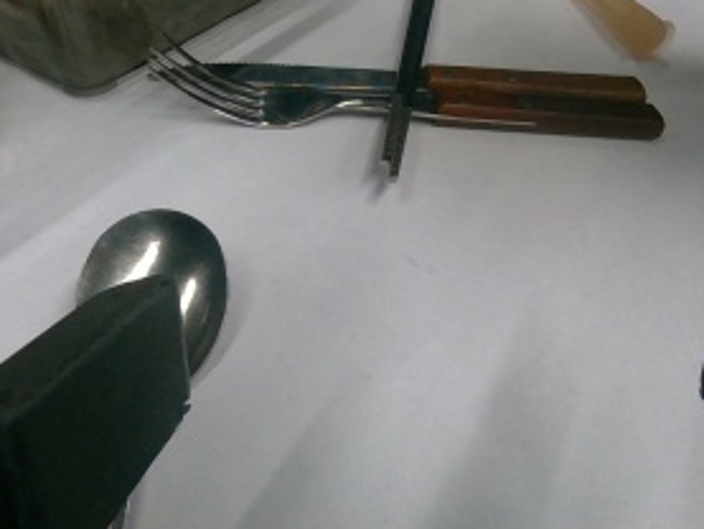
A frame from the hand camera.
Between the spot at pixel (357, 263) and the dark slim stick located at (415, 57), which is at greater depth?
Answer: Of the spot at pixel (357, 263) and the dark slim stick located at (415, 57), the camera is farther from the dark slim stick located at (415, 57).
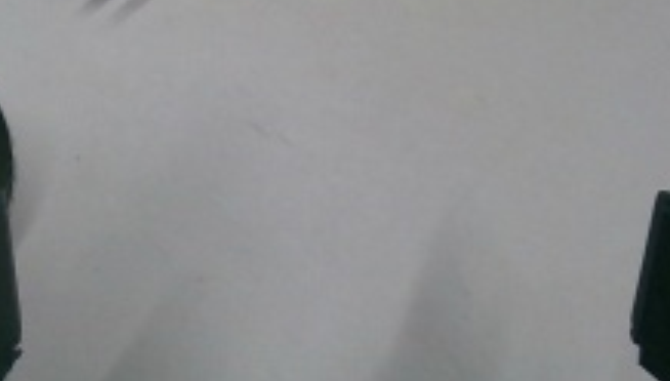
Between the spot at pixel (96, 342) and the spot at pixel (32, 13), which is at greater depth?
Answer: Of the spot at pixel (96, 342) and the spot at pixel (32, 13), the camera is farther from the spot at pixel (32, 13).
